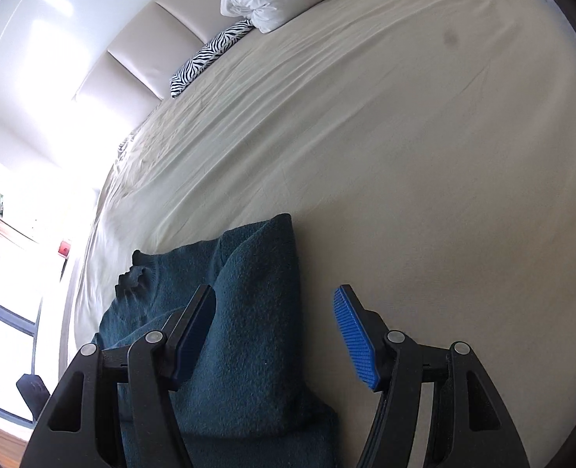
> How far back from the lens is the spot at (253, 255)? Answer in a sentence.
The camera sees the spot at (253, 255) at a depth of 18.1 centimetres.
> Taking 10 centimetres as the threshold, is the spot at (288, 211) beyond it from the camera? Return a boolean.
true
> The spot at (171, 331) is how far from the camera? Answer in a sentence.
The estimated depth of the spot at (171, 331) from the camera is 7.5 centimetres.
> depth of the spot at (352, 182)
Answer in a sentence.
Seen from the camera, the spot at (352, 182) lies at a depth of 19.3 centimetres.
